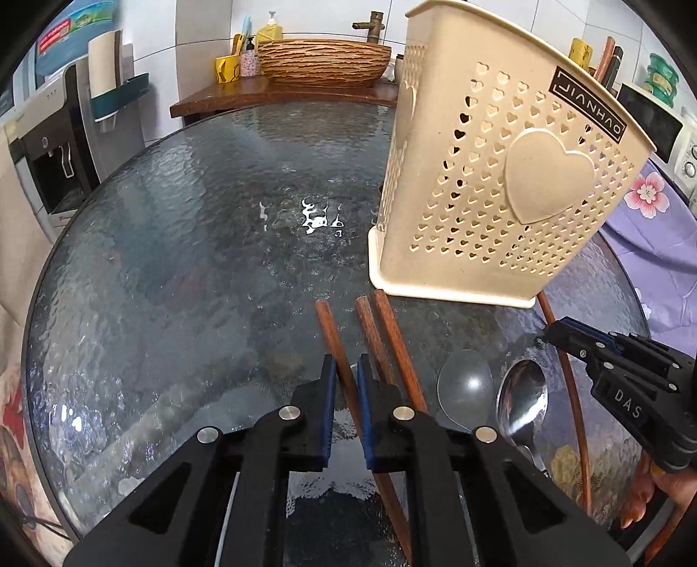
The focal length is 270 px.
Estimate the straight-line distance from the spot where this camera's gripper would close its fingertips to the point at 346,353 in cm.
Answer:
0.8

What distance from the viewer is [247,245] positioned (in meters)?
0.176

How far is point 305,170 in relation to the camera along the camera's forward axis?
0.248m

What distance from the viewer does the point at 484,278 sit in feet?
0.491

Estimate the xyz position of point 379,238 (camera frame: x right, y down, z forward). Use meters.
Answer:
(0.021, -0.035, 0.171)

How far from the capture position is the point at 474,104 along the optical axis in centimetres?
6.9

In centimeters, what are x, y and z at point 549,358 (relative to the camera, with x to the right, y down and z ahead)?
(14.5, 4.7, 14.7)

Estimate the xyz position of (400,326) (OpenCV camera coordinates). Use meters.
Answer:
(0.030, 0.019, 0.151)

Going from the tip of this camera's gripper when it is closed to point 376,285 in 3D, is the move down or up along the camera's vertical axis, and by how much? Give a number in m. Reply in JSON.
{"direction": "up", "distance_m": 0.040}

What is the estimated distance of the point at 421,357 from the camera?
0.461ft

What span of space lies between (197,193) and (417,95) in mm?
215

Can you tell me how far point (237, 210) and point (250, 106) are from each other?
1.222 feet

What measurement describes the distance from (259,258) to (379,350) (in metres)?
0.097

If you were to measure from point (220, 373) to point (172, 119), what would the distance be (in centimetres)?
83.0

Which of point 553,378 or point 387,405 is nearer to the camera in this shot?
point 387,405

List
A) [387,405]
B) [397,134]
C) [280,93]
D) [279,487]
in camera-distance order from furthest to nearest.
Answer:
[280,93], [397,134], [387,405], [279,487]

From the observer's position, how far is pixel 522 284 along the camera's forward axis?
0.152 meters

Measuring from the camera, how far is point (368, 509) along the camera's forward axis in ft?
0.298

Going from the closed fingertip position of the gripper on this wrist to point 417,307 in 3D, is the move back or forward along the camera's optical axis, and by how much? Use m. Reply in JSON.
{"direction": "forward", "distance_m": 0.030}

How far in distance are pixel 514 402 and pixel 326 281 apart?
13.0 centimetres

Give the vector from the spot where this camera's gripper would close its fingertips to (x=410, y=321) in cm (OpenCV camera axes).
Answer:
(3.7, -1.8, 2.4)

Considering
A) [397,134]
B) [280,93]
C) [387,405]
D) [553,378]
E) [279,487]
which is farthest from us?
[280,93]

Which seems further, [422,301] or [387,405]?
[422,301]

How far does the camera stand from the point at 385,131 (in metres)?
0.355

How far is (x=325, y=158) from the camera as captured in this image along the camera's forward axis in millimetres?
268

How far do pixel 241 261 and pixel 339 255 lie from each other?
2.60 inches

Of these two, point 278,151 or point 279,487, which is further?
point 278,151
